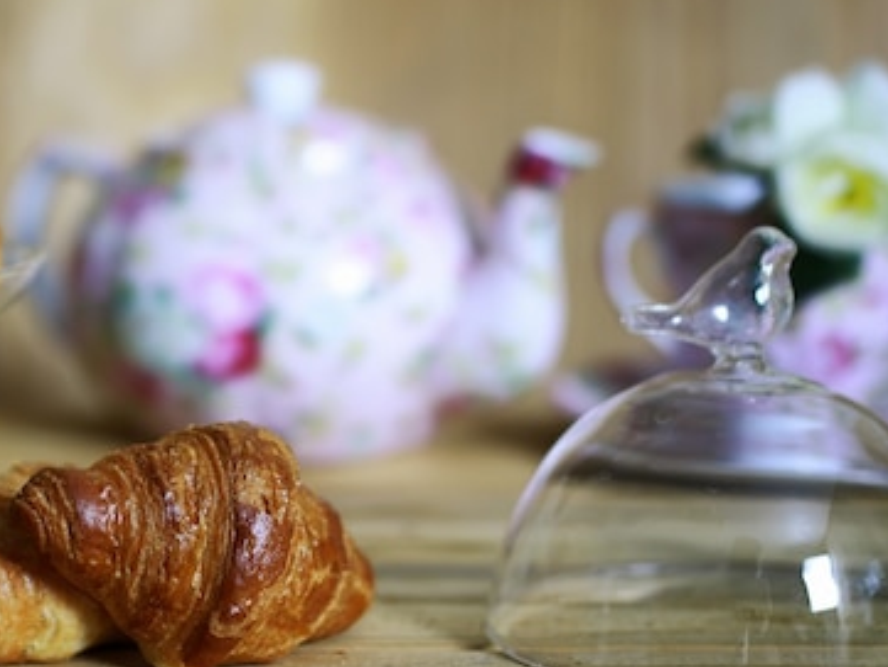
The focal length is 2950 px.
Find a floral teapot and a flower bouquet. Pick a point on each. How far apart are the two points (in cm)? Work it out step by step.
Floral teapot: pixel (303, 271), depth ~ 111.4 cm
Flower bouquet: pixel (835, 166), depth ~ 111.6 cm
Offset in the image plane ~ 20.5 cm
Depth offset = 111.6 - 111.4 = 0.2 cm
Total distance = sqrt(offset in the image plane**2 + depth offset**2) = sqrt(20.5**2 + 0.2**2) = 20.5 cm
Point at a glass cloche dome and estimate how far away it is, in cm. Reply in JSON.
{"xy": [734, 523], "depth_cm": 91.8}
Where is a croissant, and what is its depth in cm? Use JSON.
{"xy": [170, 552], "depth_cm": 85.5}
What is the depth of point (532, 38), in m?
1.367
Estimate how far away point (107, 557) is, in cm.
85.3
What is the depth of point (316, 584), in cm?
88.0
